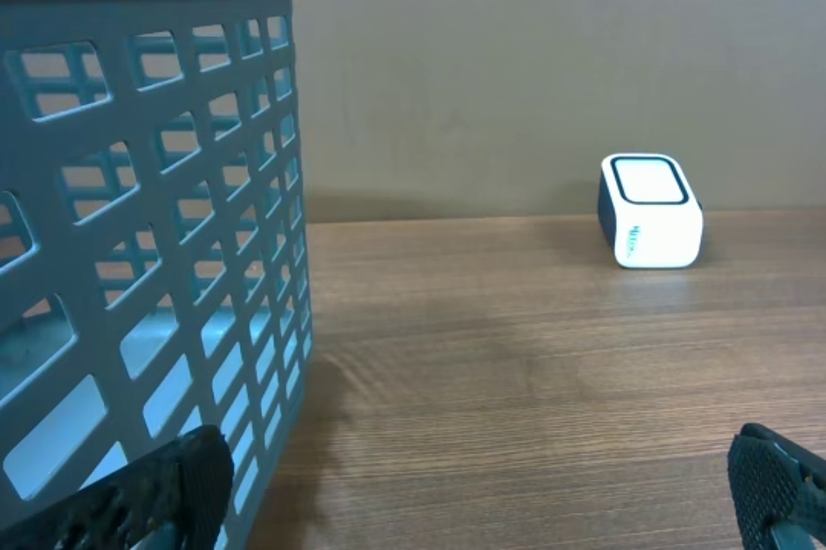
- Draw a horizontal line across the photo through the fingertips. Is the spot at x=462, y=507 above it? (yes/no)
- no
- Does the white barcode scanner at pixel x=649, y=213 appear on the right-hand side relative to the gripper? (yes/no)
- yes
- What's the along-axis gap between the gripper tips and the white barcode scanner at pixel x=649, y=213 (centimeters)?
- about 40.2 cm
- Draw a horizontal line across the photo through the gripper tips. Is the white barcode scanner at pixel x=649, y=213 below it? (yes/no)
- no
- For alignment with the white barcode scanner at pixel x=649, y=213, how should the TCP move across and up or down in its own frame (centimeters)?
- right 16.3 cm and down 8.9 cm
